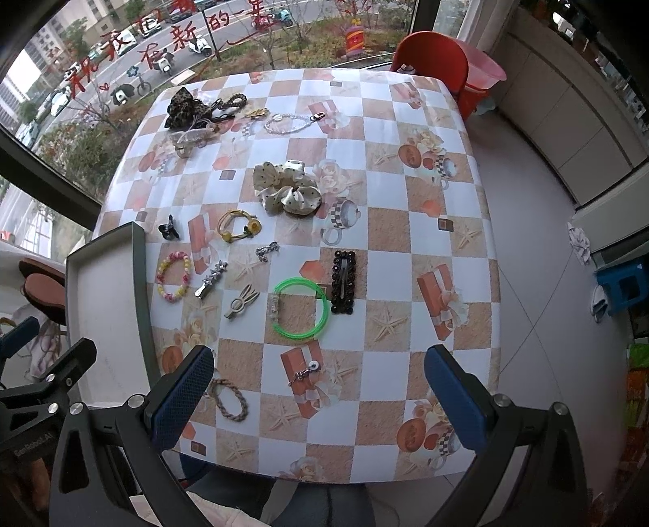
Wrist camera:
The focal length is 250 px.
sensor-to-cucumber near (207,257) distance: no cucumber visible
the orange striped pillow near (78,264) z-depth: no orange striped pillow visible
